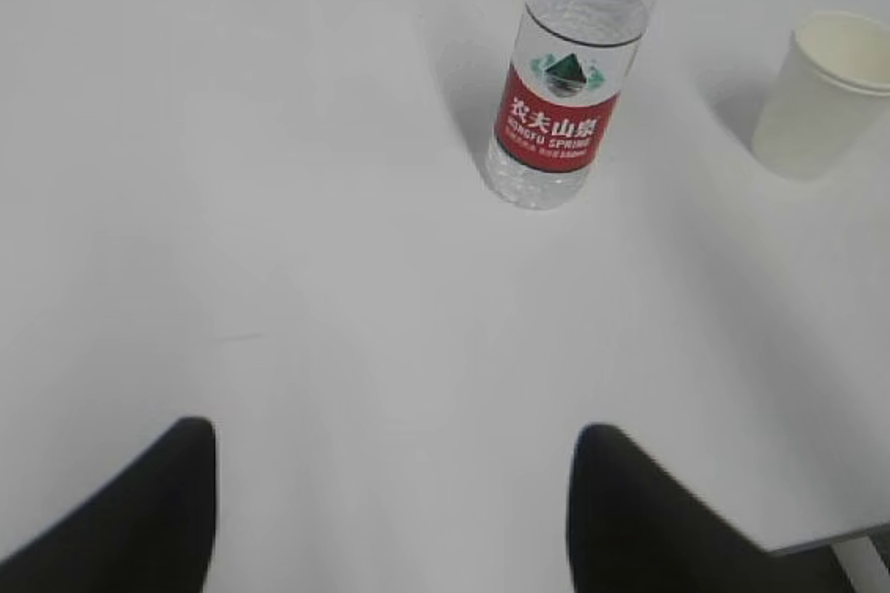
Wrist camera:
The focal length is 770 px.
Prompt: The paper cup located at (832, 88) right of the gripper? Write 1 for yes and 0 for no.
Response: 1

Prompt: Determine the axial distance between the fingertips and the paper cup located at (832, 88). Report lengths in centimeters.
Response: about 34.2 centimeters

